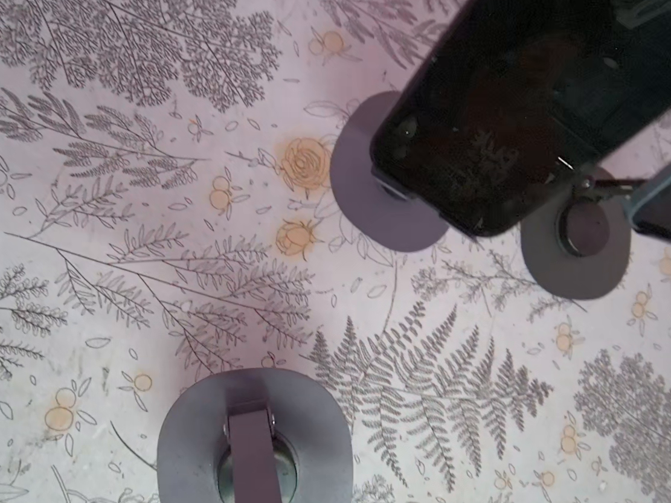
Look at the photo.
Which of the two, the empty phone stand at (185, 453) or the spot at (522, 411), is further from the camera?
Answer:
The spot at (522, 411), it's more distant.
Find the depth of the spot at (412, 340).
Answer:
24.2 centimeters or so.
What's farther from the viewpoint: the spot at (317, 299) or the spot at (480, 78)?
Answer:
I think the spot at (317, 299).
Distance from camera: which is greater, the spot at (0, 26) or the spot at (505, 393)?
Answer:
The spot at (505, 393) sits farther back.
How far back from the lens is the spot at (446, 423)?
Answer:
The depth is 24.4 centimeters.
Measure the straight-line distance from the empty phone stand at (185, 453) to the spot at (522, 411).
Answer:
Around 20.6 centimeters.
